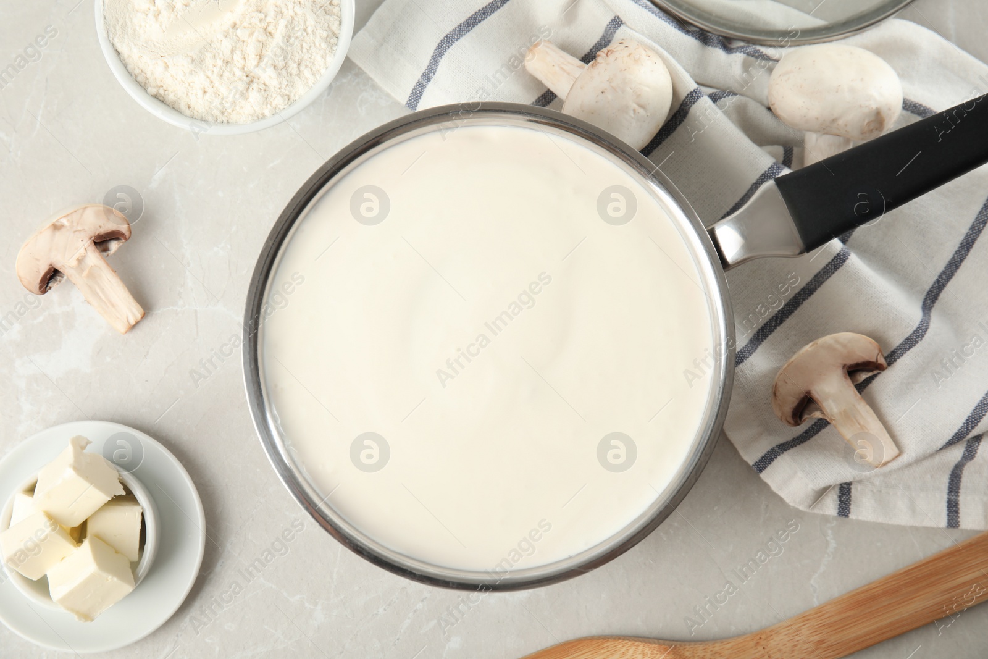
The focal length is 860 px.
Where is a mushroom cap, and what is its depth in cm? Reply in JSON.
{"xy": [836, 91], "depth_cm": 32.4}
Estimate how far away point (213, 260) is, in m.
0.373
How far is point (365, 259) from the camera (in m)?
0.291
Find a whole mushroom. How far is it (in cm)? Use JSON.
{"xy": [610, 88], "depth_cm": 32.2}
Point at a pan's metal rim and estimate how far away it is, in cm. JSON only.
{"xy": [393, 556], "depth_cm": 30.6}
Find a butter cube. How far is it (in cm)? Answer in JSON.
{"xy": [75, 484], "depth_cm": 32.9}
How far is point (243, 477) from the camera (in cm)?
37.3
